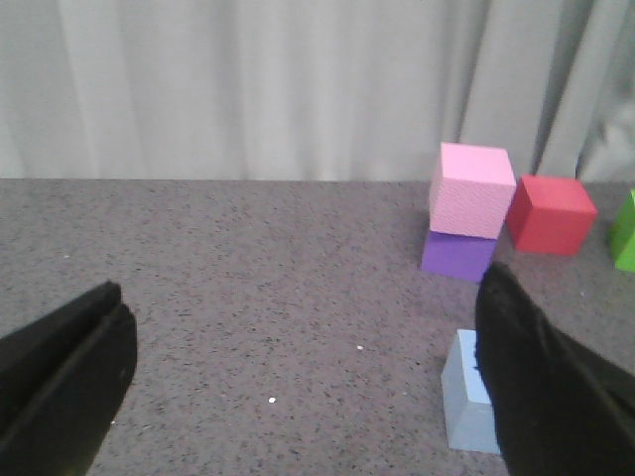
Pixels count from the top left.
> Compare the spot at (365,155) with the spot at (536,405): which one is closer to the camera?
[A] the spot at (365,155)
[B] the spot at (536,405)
B
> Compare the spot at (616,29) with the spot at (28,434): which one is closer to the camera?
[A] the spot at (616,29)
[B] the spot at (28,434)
B
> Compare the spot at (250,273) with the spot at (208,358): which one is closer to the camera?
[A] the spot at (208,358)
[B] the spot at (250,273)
A
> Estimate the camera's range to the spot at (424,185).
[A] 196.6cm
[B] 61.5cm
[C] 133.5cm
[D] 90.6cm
B
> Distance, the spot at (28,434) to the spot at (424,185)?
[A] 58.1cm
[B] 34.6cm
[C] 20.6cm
A
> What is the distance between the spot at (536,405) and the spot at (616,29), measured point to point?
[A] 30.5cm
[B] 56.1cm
B
